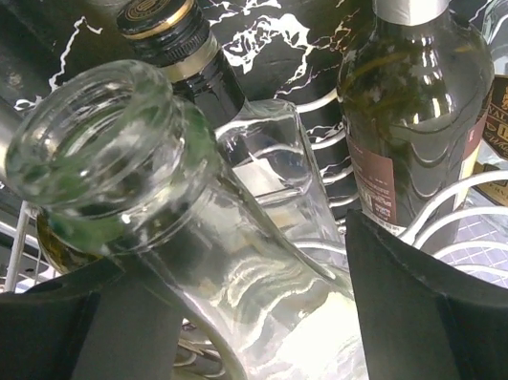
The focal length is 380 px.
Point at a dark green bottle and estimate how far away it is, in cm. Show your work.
Location: (408, 113)
Opposite edges: (342, 65), (488, 97)
Size in pixels = √((488 − 342)² + (97 − 65)²) = 149 px
Physical size ≈ 6.9 cm
Depth = focal length × physical size / size in pixels = 380 × 6.9 / 149 = 17.6 cm
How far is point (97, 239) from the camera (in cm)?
6.3
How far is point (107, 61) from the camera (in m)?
0.19
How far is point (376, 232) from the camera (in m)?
0.11
